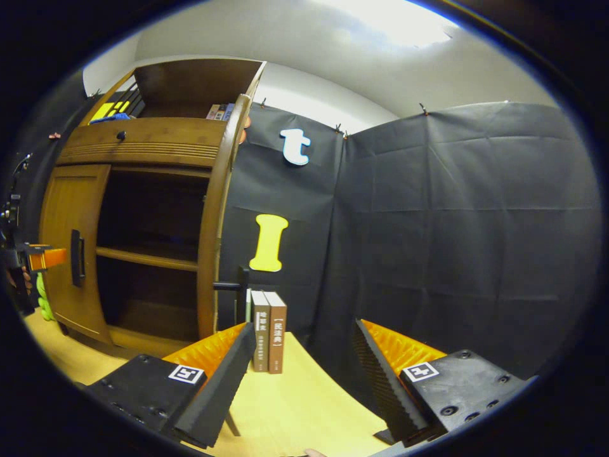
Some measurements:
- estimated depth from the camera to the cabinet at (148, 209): 61 cm
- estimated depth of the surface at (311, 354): 102 cm
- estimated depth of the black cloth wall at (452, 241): 57 cm
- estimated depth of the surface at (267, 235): 103 cm
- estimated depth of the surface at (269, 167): 104 cm
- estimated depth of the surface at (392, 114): 198 cm
